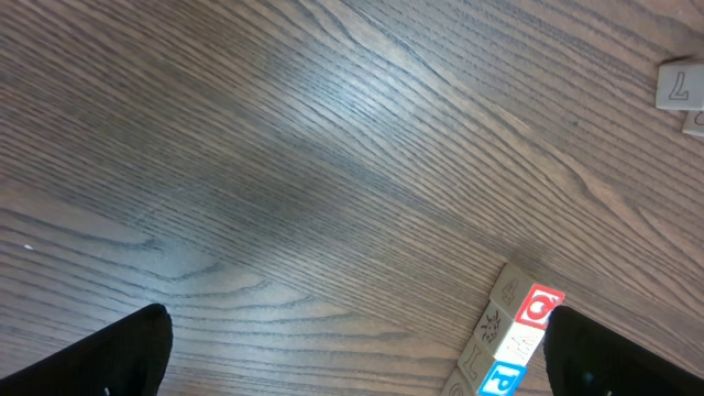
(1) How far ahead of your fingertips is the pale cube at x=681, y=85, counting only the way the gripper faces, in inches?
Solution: Around 6.6 in to go.
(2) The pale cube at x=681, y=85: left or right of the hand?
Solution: Going by the photo, right.
